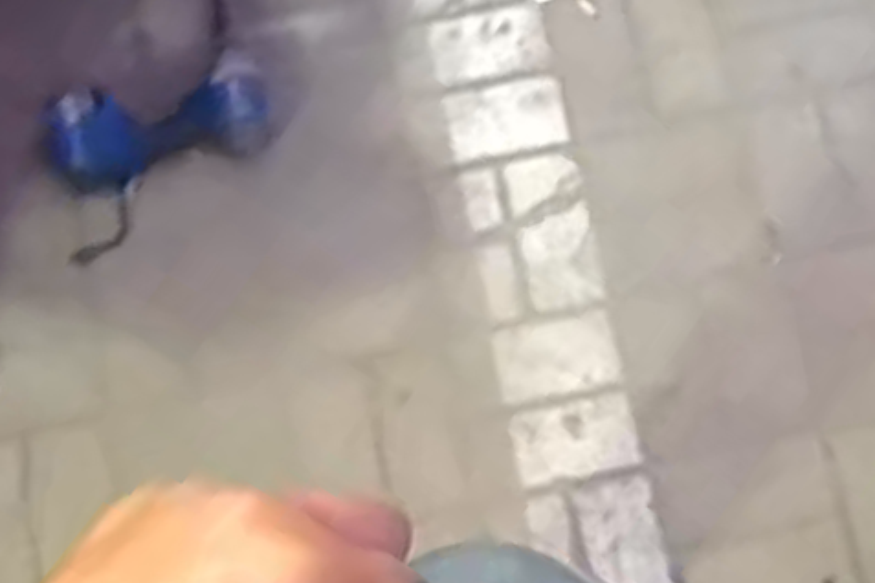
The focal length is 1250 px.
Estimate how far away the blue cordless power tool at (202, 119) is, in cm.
147.7
